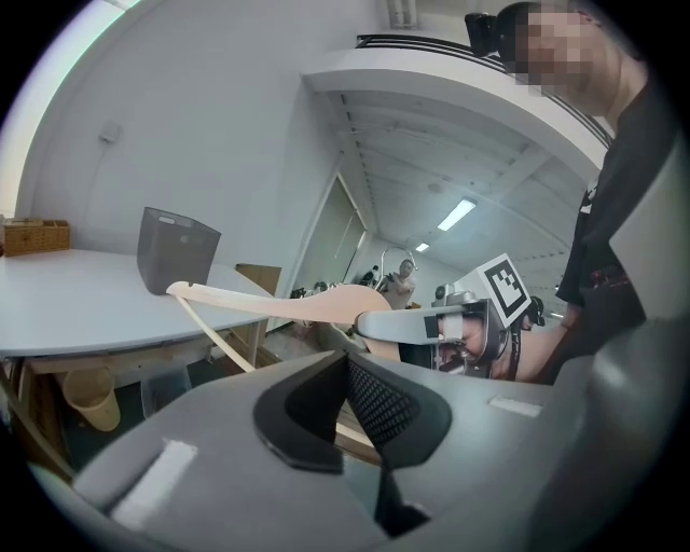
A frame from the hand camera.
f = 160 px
[request] Tell me the distance from the camera to the point at [400, 148].
[A] 1.74 meters [B] 0.82 meters [C] 0.39 meters [D] 3.70 meters
[reply] [A] 1.74 meters
[request] Tell me the distance from the camera to the point at [291, 127].
[A] 4.80 meters [B] 1.08 meters [C] 2.28 meters [D] 10.11 meters
[reply] [B] 1.08 meters
[request] Tell me the distance from the camera to the point at [273, 161].
[A] 2.05 meters [B] 1.11 meters
[reply] [B] 1.11 meters
[request] Tell me the distance from the camera to the point at [470, 331].
[A] 0.13 meters [B] 0.26 meters [C] 0.53 meters
[reply] [A] 0.13 meters
[request] Tell me the distance from the camera to the point at [337, 168].
[A] 1.99 meters [B] 0.19 meters [C] 0.92 meters [D] 0.42 meters
[reply] [A] 1.99 meters
[request] Tell me the distance from the camera to the point at [307, 267].
[A] 2.81 meters [B] 5.34 meters
[reply] [A] 2.81 meters
